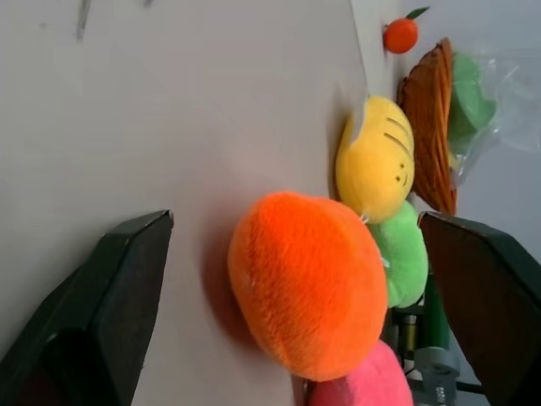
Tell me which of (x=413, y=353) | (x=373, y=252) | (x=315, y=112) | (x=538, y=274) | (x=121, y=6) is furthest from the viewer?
(x=413, y=353)

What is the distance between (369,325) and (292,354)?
0.035 metres

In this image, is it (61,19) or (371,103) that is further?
(371,103)

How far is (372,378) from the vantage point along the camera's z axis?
0.625ft

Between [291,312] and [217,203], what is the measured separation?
0.155 ft

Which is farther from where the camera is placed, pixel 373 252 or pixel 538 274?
pixel 373 252

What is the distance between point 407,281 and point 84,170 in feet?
0.914

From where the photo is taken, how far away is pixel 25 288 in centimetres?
7.5

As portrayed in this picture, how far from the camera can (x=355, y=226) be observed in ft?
0.479

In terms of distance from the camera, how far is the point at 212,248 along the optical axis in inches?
5.25

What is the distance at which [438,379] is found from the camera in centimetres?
36.9

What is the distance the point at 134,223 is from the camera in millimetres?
83

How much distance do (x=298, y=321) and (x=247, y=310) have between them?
0.057ft

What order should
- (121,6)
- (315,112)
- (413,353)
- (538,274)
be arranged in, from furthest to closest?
(413,353), (315,112), (121,6), (538,274)

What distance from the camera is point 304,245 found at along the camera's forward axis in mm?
122

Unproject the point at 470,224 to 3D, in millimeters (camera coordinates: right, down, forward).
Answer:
(45, 5, 85)

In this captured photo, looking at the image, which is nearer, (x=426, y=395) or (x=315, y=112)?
(x=315, y=112)

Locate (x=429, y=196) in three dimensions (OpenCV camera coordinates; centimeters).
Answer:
(21.6, -0.9, 50.5)

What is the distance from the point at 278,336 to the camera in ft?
0.400

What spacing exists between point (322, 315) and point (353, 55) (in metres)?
0.277

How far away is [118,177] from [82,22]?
0.039 metres

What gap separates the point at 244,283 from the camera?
119 mm

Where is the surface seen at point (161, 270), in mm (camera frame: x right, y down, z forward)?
(-27, 17, 91)
